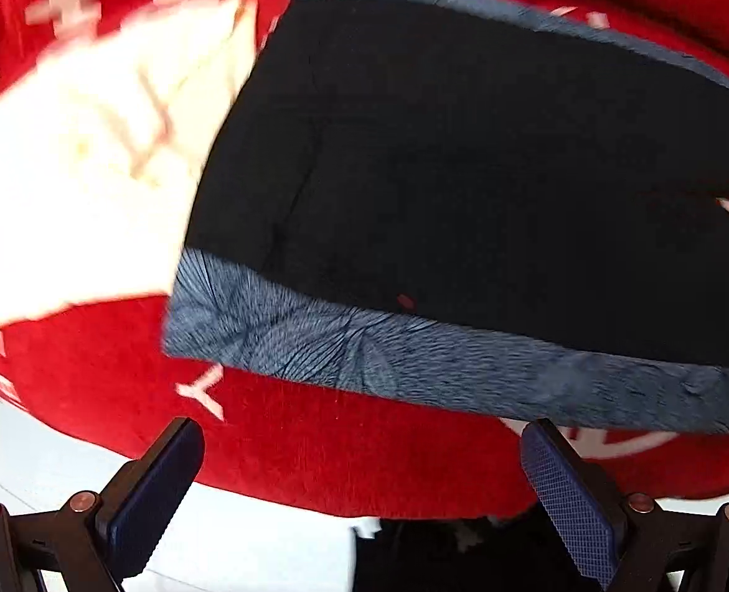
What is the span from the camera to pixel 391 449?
9.98 inches

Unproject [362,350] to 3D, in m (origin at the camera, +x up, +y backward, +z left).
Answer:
(-0.032, -0.224, 0.001)

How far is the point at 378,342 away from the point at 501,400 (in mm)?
87

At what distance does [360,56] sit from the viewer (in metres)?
0.259

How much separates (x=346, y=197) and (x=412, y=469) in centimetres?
19.7

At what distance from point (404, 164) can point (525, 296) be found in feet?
0.379

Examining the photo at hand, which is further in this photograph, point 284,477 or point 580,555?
point 284,477

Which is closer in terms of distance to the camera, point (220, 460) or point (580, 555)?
point (580, 555)

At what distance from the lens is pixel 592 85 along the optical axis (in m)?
0.250

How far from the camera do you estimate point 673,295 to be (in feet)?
0.708

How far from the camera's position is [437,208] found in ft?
0.769

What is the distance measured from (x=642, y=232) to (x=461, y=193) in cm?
14.4

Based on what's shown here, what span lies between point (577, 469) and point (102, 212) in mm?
351

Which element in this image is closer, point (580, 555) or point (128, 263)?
point (580, 555)

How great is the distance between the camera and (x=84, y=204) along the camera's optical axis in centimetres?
26.3

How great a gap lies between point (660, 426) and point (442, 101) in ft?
0.976

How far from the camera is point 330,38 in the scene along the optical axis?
26.7 centimetres

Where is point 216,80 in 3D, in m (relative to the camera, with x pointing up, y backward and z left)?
(0.199, -0.291, 0.135)

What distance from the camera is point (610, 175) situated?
0.232m

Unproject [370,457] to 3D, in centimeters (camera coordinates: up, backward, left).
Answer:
(-11.7, -25.7, -0.5)

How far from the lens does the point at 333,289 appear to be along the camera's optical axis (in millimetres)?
229
